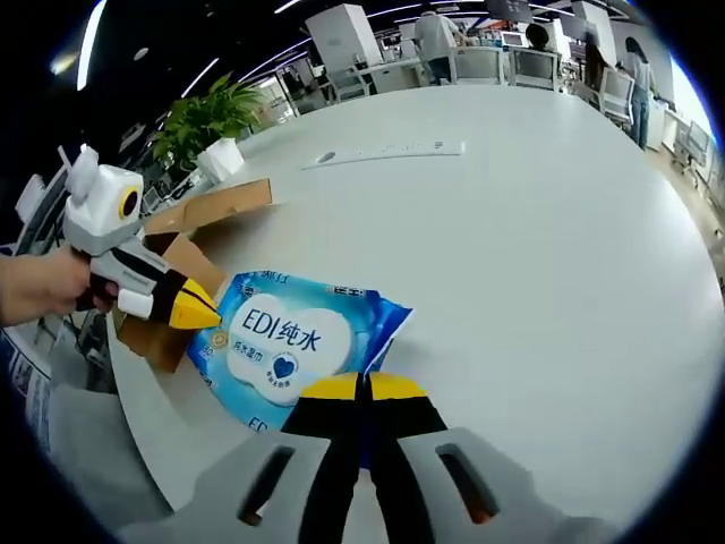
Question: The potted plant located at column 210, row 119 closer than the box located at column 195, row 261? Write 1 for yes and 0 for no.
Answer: 0

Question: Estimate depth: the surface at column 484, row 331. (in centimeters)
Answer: around 14.5 cm

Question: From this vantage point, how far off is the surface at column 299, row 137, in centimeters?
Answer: around 62.4 cm

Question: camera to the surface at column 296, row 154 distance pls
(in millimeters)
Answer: around 511 mm

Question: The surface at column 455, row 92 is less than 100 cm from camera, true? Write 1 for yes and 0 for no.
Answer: 1

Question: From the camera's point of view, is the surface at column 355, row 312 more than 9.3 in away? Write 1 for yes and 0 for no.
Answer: 0

